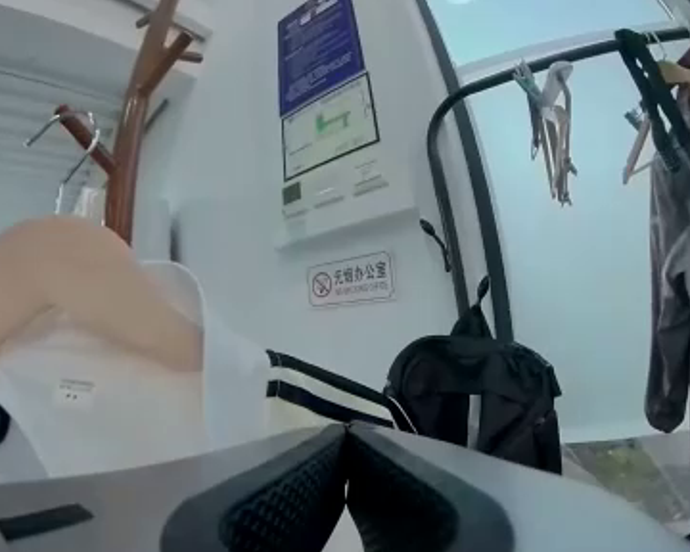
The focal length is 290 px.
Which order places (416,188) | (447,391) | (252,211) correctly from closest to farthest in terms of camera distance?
(447,391) < (416,188) < (252,211)

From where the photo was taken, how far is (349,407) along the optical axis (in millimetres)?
191

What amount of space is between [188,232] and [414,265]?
37.30 inches

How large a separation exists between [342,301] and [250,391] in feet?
1.86

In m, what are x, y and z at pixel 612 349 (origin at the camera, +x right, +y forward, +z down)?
(0.714, 0.592, 0.197)

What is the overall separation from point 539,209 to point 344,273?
0.57m

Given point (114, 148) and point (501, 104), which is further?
point (501, 104)

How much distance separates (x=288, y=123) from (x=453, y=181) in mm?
520

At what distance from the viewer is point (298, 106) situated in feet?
2.51

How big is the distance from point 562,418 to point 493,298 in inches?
16.75

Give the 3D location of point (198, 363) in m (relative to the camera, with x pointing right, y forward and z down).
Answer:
(-0.080, 0.145, 0.047)

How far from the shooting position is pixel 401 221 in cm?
60.3

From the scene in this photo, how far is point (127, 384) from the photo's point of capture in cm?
12.6

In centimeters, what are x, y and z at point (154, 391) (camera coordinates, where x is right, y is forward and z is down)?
(-10.3, 13.4, 6.2)

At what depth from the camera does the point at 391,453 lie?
0.08 m

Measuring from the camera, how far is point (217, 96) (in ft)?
3.44

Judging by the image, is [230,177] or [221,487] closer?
[221,487]

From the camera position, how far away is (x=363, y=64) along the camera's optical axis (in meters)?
0.65

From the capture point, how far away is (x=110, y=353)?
4.88 inches

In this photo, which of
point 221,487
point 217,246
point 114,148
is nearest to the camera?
point 221,487

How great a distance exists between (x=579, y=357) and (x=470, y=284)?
47.7cm

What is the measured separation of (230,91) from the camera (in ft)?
3.25

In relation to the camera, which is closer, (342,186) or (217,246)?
(342,186)
